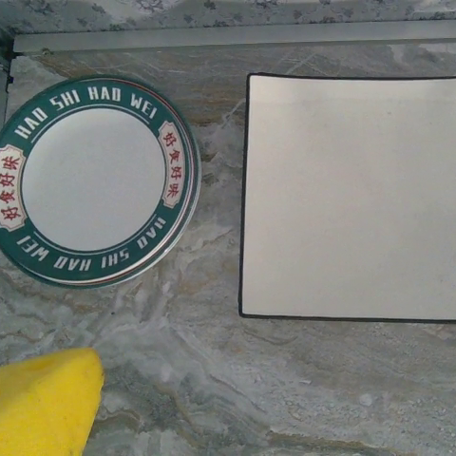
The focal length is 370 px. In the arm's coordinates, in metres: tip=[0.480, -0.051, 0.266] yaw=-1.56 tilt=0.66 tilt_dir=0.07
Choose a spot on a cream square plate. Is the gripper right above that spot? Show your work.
Cream square plate: pixel (371, 195)
Where the gripper would land: (298, 325)
Gap right in the picture ≈ 0.068 m
Gap up in the picture ≈ 0.116 m
Picture right, in the arm's axes = (cos(yaw), sin(yaw)) = (cos(-1.56), sin(-1.56)) = (0.011, -1.000)
Picture up, in the arm's axes = (-sin(yaw), cos(yaw)) = (1.000, 0.011)
Move = gap right × picture right + gap up × picture up = 0.068 × (0.011, -1.000) + 0.116 × (1.000, 0.011) = (0.117, -0.067) m
Target = tip + move = (0.480, -0.051) + (0.117, -0.067) = (0.597, -0.118) m
Length of the move = √(0.117² + (-0.067)²) = 0.135 m
Lined up (within 0.02 m)? 0.135 ≥ 0.02, so no
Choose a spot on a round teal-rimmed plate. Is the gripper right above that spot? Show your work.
Round teal-rimmed plate: pixel (90, 180)
Where the gripper would land: (298, 325)
Gap right in the picture ≈ -0.186 m
Gap up in the picture ≈ 0.127 m
Picture right, in the arm's axes = (cos(yaw), sin(yaw)) = (cos(-1.56), sin(-1.56)) = (0.011, -1.000)
Picture up, in the arm's axes = (-sin(yaw), cos(yaw)) = (1.000, 0.011)
Move = gap right × picture right + gap up × picture up = -0.186 × (0.011, -1.000) + 0.127 × (1.000, 0.011) = (0.125, 0.187) m
Target = tip + move = (0.480, -0.051) + (0.125, 0.187) = (0.605, 0.136) m
Length of the move = √(0.125² + 0.187²) = 0.225 m
Lined up (within 0.02 m)? 0.225 ≥ 0.02, so no
